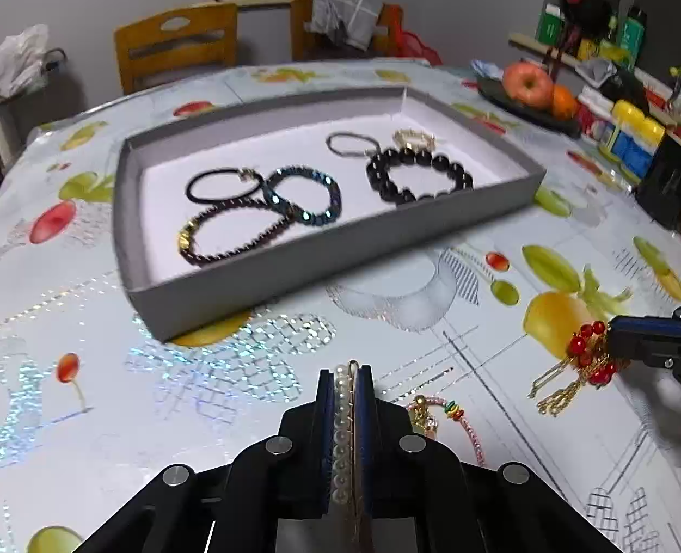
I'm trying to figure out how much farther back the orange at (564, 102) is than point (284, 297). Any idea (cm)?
Around 24.8 cm deeper.

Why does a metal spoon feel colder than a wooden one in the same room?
Metal conducts heat away from your hand faster than wood does.

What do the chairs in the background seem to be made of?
Light brown wood

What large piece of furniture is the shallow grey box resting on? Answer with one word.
Table

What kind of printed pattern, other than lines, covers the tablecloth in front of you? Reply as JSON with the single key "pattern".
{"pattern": "fruit"}

